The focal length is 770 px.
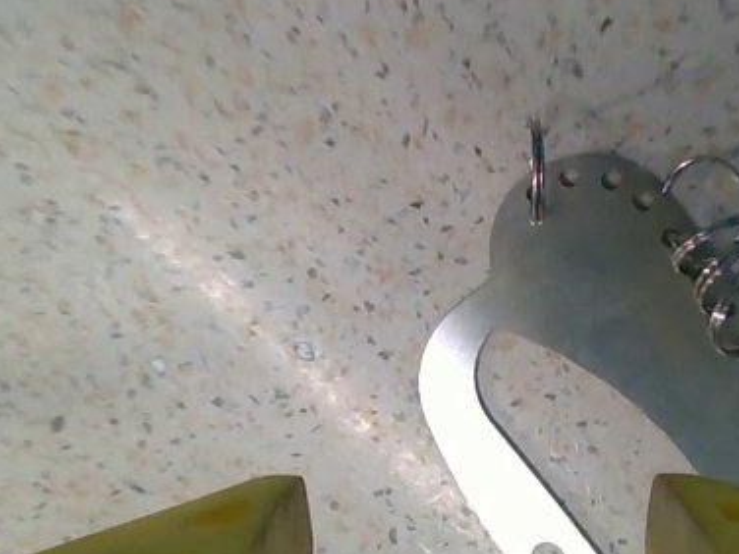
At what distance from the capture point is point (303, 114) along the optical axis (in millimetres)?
189

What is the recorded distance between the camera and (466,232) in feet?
0.596

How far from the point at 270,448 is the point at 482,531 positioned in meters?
0.058

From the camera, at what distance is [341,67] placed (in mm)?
184

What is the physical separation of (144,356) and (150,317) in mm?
11

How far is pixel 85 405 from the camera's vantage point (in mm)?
220

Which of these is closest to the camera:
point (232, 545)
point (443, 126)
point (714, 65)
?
point (232, 545)

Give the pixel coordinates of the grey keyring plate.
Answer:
(622, 317)

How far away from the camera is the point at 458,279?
0.603 ft

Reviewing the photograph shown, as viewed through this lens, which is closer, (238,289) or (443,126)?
(443,126)

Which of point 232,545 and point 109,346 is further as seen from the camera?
point 109,346

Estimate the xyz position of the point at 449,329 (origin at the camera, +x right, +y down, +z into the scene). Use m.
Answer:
(0.019, 0.012, 0.186)

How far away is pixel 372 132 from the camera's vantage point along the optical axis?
0.185 m

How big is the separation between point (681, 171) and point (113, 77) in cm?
14.3

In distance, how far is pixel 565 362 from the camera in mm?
179

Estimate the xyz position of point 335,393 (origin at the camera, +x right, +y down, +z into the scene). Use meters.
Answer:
(-0.008, 0.029, 0.198)

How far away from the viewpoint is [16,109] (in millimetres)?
213

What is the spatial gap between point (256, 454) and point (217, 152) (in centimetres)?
7.8
